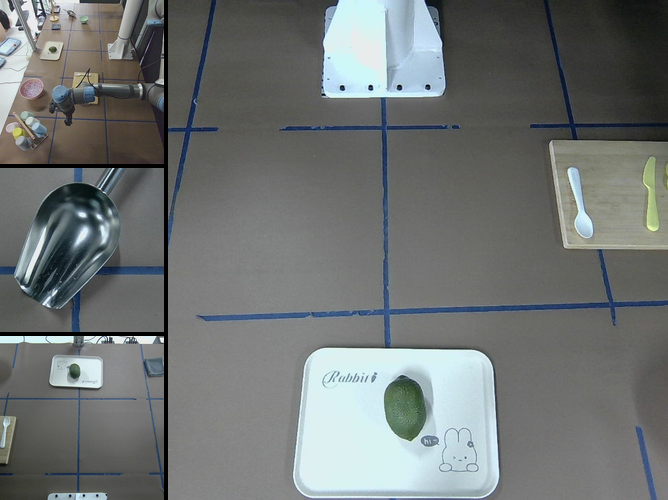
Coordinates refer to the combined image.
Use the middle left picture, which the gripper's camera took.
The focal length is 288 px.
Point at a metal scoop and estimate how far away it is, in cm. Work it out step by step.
Position in the image: (67, 244)
Edges: (41, 203), (119, 233)
Apparent size = sqrt((119 - 41)**2 + (233 - 203)**2) = 84 px
Real size ~ 9.5 cm
Depth = focal length * real size / apparent size = 288 * 9.5 / 84 = 32.6 cm
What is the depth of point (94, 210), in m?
0.33
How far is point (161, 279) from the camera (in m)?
0.35
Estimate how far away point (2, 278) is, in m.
0.37
